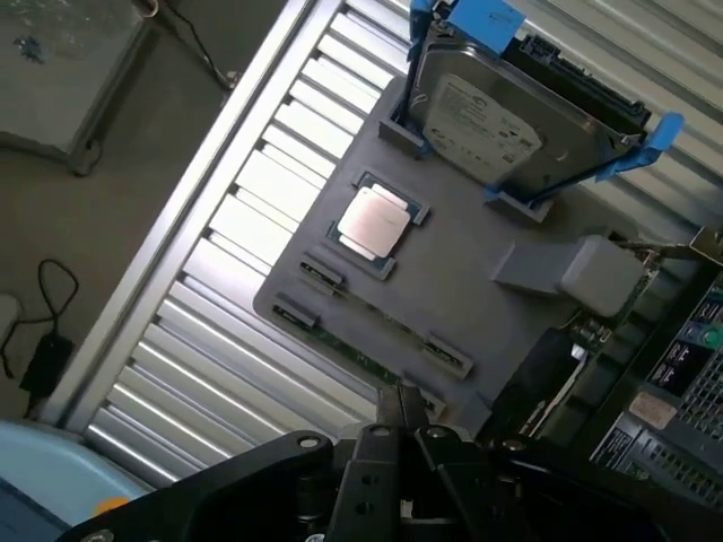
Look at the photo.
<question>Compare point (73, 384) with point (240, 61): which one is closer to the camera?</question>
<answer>point (73, 384)</answer>
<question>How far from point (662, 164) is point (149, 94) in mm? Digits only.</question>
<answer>1226</answer>
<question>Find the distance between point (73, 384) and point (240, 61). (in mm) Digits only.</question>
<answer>1028</answer>
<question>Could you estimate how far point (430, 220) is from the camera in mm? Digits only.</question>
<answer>330</answer>
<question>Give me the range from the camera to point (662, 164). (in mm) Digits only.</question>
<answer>331</answer>
